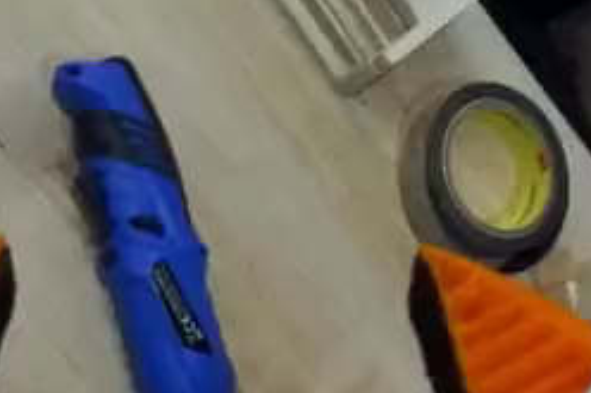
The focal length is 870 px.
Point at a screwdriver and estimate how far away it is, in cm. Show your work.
Position in the image: (144, 270)
Edges: (107, 287), (209, 256)
Size in the image = √((209 - 107)² + (287 - 256)²) = 107 px
True size ≈ 5.3 cm
Distance from the camera = focal length · true size / size in the image = 870 · 5.3 / 107 = 43.1 cm
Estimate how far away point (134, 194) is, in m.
0.423
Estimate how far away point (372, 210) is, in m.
0.516
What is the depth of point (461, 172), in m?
0.537
